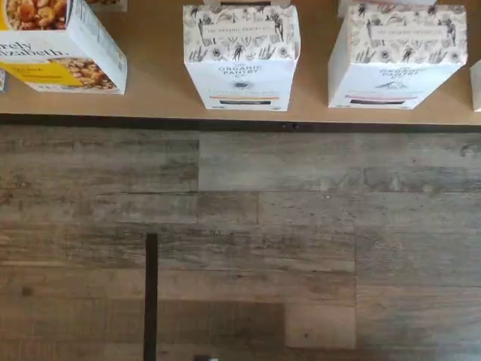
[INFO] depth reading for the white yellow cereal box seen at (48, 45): 50.6 cm
